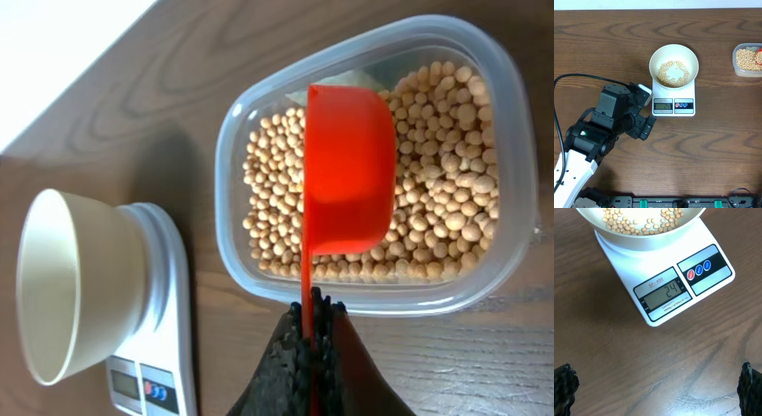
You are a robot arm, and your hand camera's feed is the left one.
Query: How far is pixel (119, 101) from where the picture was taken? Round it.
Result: Around 0.50 metres
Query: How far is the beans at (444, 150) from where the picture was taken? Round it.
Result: Around 0.15 metres
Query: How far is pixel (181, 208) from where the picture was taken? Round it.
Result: Around 0.38 metres
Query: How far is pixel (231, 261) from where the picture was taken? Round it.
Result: Around 0.21 metres
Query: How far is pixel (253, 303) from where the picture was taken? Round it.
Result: Around 0.30 metres
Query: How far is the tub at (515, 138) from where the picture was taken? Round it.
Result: Around 0.12 metres
